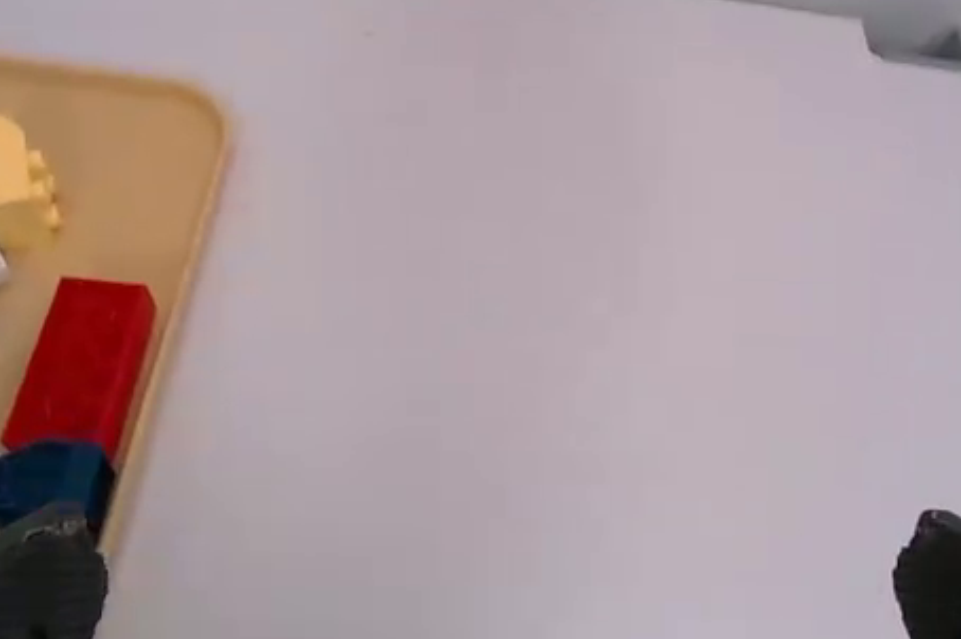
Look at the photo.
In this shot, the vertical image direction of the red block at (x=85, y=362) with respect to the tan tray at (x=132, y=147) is down.
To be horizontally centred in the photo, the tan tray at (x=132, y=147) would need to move right.
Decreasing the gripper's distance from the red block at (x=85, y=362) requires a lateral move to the left.
